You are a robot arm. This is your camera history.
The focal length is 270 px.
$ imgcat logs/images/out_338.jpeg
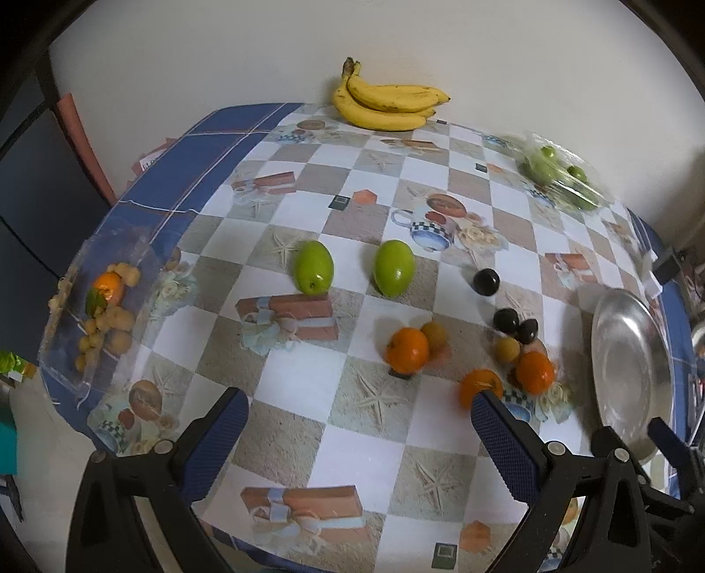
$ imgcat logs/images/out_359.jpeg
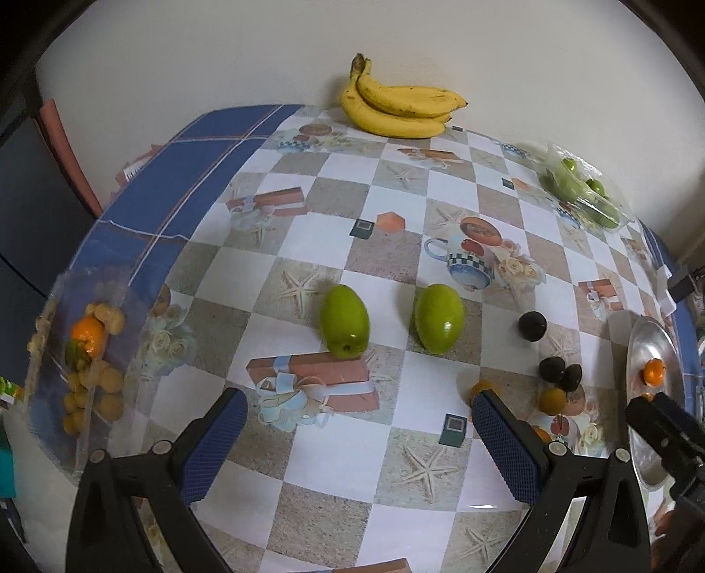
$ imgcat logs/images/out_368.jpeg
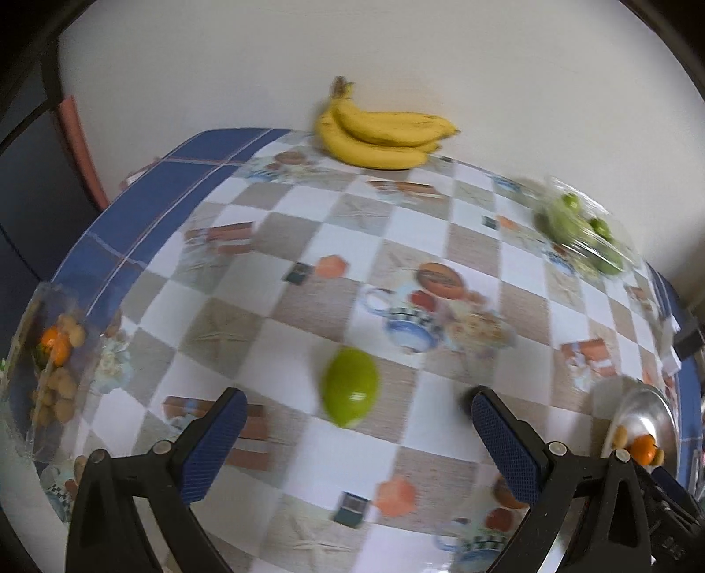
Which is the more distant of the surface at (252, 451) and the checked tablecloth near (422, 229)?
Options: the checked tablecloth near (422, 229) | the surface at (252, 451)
the checked tablecloth near (422, 229)

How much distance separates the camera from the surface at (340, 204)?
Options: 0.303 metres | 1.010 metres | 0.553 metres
0.303 metres

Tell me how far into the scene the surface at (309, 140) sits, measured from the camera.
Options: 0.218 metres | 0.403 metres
0.403 metres

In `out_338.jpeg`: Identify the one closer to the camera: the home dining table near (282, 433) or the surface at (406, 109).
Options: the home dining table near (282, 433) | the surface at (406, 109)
the home dining table near (282, 433)

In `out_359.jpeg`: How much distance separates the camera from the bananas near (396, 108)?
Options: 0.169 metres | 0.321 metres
0.321 metres

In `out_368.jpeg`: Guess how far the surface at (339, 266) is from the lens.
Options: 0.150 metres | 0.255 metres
0.255 metres

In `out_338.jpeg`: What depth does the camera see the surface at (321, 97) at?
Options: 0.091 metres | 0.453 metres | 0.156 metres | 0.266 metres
0.453 metres

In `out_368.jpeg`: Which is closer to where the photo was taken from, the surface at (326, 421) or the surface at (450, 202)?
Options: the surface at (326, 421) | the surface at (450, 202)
the surface at (326, 421)

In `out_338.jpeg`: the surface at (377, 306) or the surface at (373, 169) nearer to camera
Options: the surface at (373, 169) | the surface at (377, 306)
the surface at (377, 306)

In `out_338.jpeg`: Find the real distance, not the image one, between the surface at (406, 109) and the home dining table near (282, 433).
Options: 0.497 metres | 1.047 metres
0.497 metres

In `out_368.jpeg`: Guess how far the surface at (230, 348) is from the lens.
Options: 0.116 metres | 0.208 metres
0.208 metres

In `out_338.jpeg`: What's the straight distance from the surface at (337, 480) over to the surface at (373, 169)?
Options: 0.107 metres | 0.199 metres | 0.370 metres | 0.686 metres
0.370 metres

